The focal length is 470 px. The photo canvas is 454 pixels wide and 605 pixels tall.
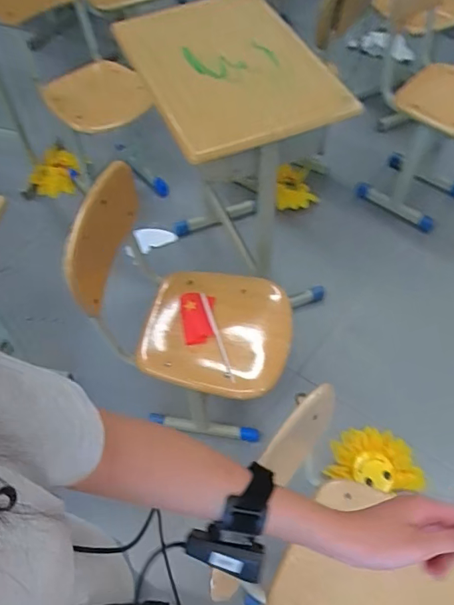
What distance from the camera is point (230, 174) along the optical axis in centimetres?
116.1

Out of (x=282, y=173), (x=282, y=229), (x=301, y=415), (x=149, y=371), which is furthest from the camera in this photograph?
(x=282, y=173)

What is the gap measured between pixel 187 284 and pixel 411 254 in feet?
4.044

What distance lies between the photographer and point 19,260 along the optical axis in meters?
1.957

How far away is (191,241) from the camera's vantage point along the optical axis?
2.000 m

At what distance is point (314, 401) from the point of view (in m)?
0.698

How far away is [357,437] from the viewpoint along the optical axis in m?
1.423

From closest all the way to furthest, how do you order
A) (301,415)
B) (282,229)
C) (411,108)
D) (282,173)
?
(301,415) → (411,108) → (282,229) → (282,173)

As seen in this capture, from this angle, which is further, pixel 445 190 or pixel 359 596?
pixel 445 190

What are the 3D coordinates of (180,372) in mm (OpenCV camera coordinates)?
(-112, 174, 1111)

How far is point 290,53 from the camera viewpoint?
4.344ft

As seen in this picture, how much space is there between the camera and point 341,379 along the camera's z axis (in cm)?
170.2

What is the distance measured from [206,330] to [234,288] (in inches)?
5.77

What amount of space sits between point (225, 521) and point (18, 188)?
6.859ft

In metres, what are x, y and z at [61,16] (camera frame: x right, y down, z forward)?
(-0.778, -1.311, 2.420)

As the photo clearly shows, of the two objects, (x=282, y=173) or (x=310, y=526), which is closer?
(x=310, y=526)

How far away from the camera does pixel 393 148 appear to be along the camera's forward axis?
7.174 ft

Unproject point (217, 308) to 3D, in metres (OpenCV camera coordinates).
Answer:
(-0.027, 0.025, 1.258)

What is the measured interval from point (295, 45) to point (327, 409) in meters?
0.998

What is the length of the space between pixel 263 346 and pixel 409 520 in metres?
0.787

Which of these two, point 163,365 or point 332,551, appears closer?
point 332,551

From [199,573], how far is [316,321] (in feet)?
3.296

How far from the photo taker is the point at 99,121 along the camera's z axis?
1.903m
